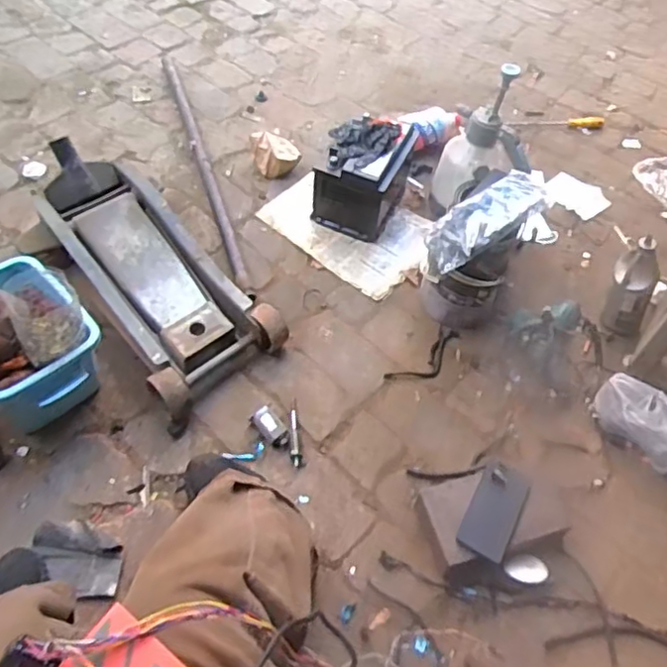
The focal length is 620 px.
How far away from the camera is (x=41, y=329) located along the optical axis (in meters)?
0.962

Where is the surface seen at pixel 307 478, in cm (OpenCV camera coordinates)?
(-4.2, 23.7, 108.5)

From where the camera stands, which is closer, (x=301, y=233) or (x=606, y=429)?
(x=606, y=429)

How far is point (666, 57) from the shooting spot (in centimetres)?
190.3

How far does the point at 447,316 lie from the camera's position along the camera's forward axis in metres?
1.276

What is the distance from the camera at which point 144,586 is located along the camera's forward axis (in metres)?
0.566

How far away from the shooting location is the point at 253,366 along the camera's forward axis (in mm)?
1199

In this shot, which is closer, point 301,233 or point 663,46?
point 301,233

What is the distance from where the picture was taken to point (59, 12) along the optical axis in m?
1.947

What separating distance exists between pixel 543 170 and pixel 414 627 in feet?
3.724

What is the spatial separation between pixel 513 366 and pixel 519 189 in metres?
0.359

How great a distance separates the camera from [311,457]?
3.611 feet

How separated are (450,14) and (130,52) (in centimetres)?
107.5

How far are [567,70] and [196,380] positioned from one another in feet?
4.939

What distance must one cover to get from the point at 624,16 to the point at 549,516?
1.823m

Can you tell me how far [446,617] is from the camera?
0.986m

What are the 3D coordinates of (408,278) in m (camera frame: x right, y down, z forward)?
(0.167, -0.124, 1.361)

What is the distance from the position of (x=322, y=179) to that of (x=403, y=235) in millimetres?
244

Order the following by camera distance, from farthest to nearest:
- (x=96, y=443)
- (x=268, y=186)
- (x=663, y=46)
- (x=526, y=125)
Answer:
(x=663, y=46) → (x=526, y=125) → (x=268, y=186) → (x=96, y=443)

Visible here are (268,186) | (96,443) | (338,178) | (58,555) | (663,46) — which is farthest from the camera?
(663,46)

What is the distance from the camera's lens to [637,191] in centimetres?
155.3

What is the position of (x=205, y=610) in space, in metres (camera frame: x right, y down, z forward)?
(-0.094, 0.201, 0.493)

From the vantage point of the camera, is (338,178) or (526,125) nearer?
(338,178)
